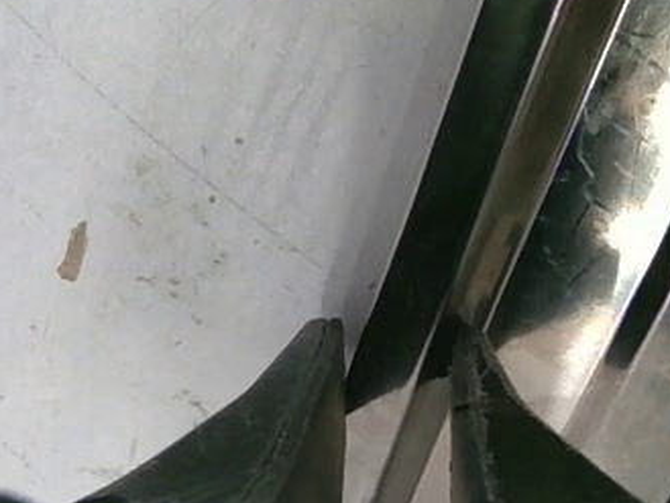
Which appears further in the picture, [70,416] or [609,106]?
[70,416]

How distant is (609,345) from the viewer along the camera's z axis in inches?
5.72

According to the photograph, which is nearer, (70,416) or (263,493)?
(263,493)

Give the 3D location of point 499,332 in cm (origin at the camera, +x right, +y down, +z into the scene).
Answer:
(2.8, 1.4, 14.8)

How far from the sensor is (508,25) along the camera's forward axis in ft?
0.406

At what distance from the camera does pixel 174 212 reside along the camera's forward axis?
15.0 cm

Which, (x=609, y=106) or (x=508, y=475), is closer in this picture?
(x=508, y=475)

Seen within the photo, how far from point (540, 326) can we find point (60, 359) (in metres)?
0.088

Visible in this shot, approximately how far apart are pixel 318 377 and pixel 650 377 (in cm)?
6.5

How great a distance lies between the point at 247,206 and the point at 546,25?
5.6 cm

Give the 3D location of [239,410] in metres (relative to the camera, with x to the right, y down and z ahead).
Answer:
(-0.011, 0.018, 0.104)

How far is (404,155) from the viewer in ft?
0.449

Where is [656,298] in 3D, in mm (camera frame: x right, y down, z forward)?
(53, 8, 140)

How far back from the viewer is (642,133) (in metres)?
0.127

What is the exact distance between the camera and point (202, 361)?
16.3 cm

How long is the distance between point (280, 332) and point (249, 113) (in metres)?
0.041

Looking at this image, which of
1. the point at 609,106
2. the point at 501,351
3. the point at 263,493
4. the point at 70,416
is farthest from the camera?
the point at 70,416

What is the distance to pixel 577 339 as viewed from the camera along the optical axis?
146mm

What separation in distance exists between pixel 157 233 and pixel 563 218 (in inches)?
2.65

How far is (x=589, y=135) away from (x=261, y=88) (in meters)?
0.050

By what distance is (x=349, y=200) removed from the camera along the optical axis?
143mm

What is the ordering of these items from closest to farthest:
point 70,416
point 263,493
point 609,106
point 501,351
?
point 263,493, point 609,106, point 501,351, point 70,416

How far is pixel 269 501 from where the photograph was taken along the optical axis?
7.7cm
